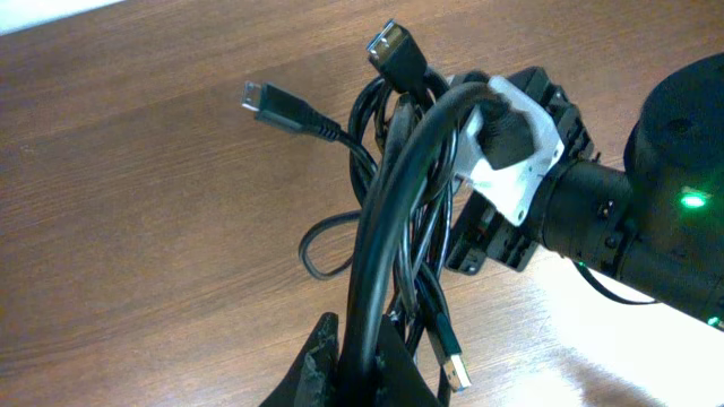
- Order pixel (560, 213) and pixel (60, 289) by distance to the camera: which is closest? Reply in plain English.
- It's pixel (560, 213).
- Order pixel (653, 211) and pixel (268, 48) by distance to the camera: which is closest? Reply in plain English.
- It's pixel (653, 211).
- Estimate how far from the lens pixel (299, 276) is. Reply in plain English.
- That's 45.1 cm.
- Estimate the camera's range to pixel (183, 167). Reply in plain English.
- The depth is 46.3 cm.
- In the actual world, pixel (299, 276) is how far from pixel (268, 48)? Reply in plain English.
- Looks like 29.9 cm.
- What's the distance from my viewpoint to pixel (310, 301)? Reply in plain English.
- Approximately 44.9 cm.
